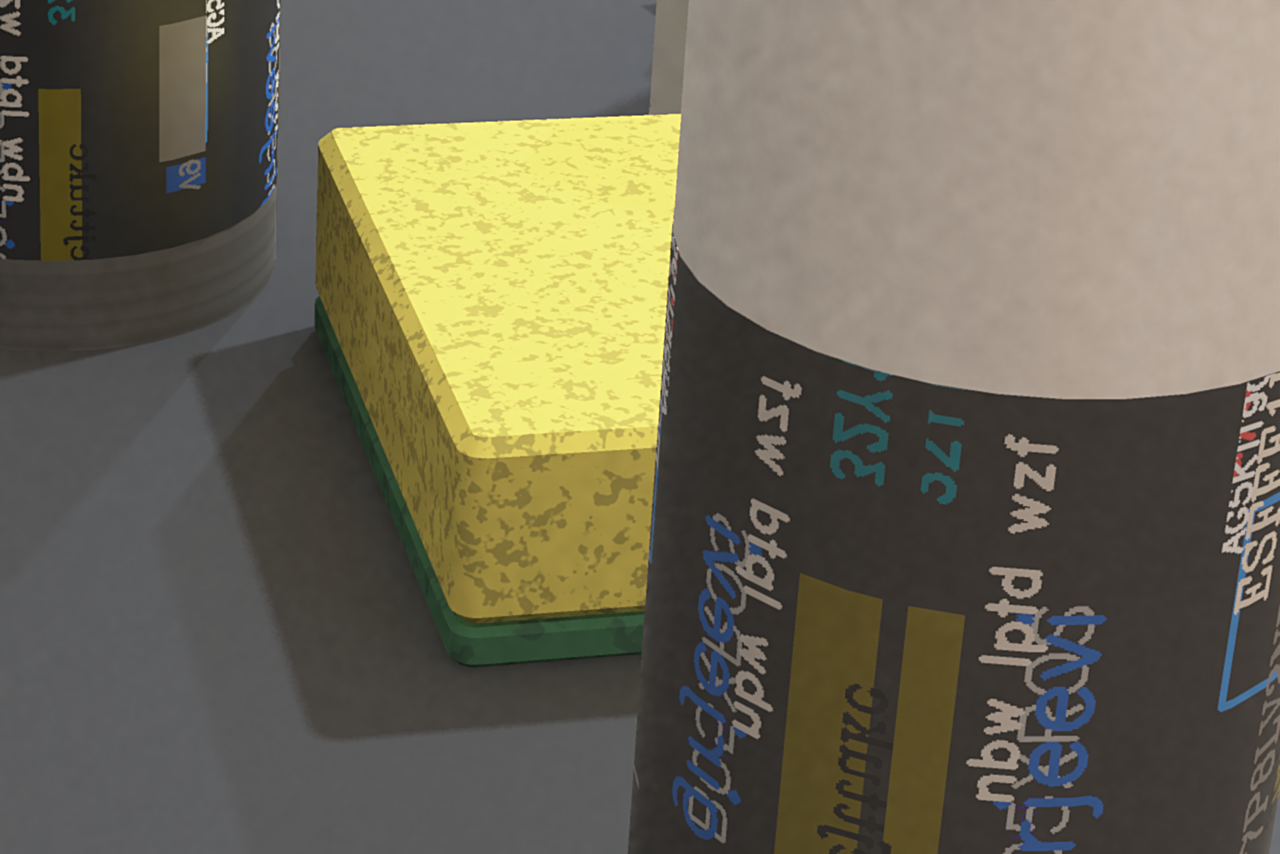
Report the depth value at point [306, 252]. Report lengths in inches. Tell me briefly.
Close to 23.0 in.
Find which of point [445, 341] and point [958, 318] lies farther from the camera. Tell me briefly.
Point [445, 341], by depth.
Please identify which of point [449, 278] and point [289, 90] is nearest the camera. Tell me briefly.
Point [449, 278], it seems.
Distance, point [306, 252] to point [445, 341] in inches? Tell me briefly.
Around 4.3 in, point to point.
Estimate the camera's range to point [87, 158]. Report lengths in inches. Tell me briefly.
21.0 in, roughly.
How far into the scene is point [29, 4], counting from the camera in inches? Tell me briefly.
Somewhere near 20.5 in.
